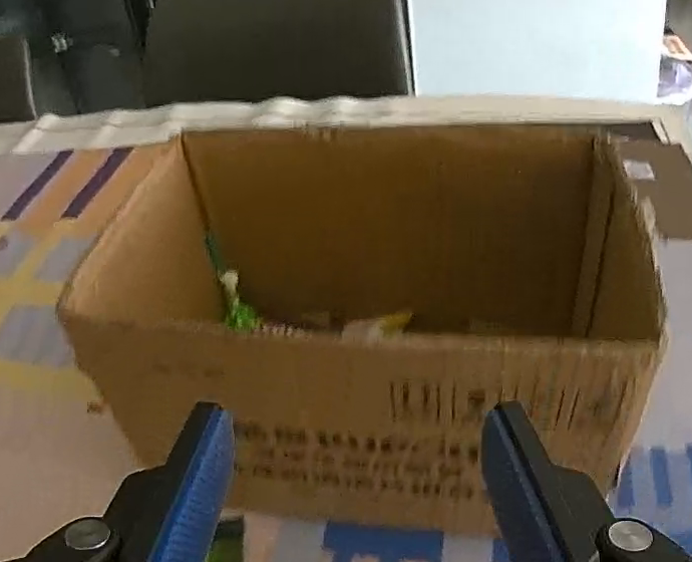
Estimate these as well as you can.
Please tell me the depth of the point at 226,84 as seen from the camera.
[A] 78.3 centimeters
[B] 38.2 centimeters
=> A
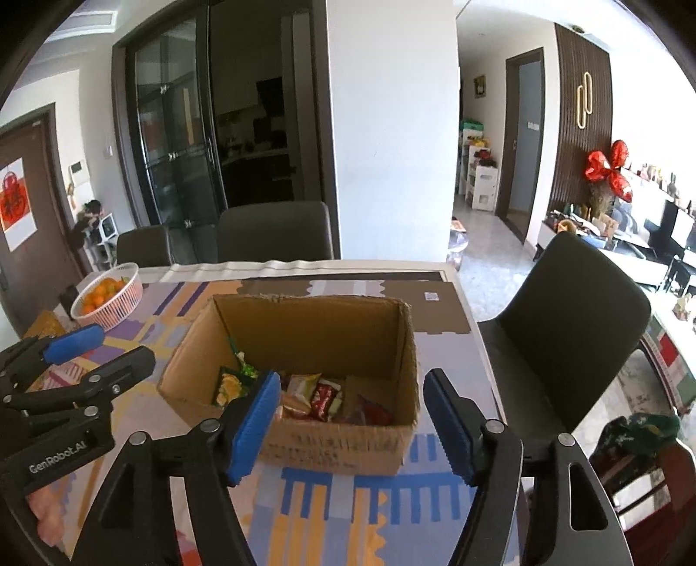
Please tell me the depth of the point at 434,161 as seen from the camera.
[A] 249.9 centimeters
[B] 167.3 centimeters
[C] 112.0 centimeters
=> C
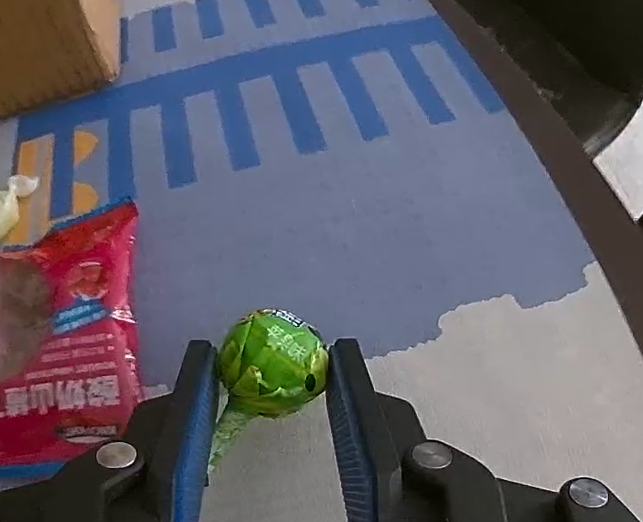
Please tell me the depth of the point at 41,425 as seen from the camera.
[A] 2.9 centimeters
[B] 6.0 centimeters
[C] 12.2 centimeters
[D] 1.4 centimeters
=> C
